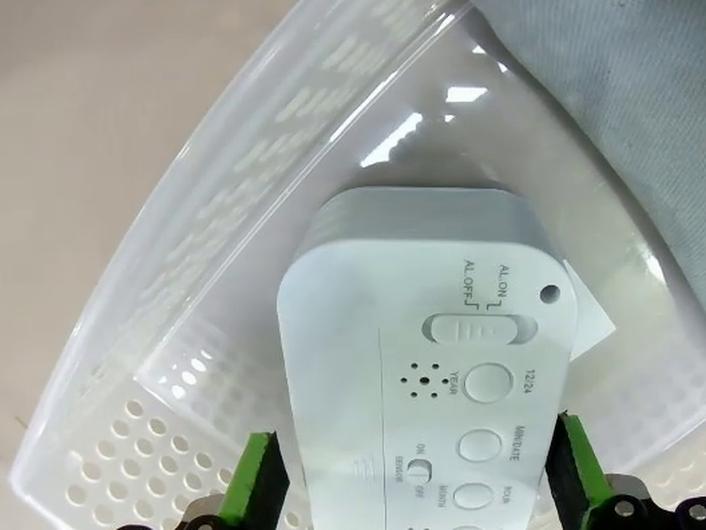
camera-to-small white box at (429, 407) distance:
10.9cm.
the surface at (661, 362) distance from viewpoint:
15.7cm.
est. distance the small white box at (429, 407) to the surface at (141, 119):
12.7cm.
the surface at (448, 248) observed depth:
9.5cm.
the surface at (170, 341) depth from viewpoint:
17.7cm.
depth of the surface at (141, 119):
14.6cm.
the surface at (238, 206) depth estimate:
14.6cm.
